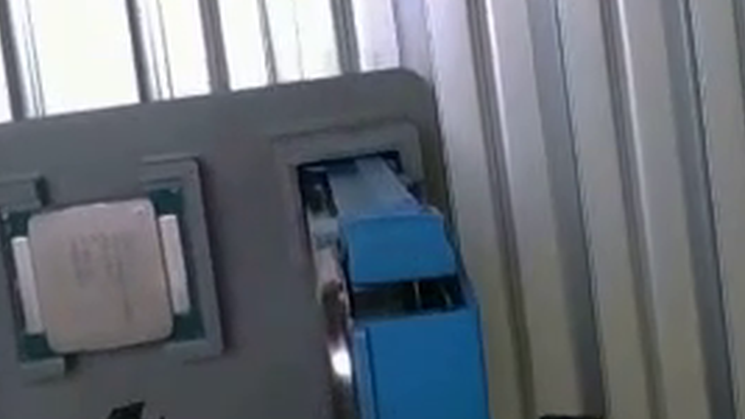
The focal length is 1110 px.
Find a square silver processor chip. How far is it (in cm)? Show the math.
Location: (101, 283)
Edges: (88, 204), (104, 348)
Span in the image = √((104 − 88)² + (348 − 204)²) = 145 px
Real span ≈ 4.2 cm
Distance from the camera = focal length × real span / span in the image = 1110 × 4.2 / 145 = 32.2 cm
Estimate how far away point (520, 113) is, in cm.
33.7
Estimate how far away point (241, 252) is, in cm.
33.1
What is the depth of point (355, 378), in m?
0.18
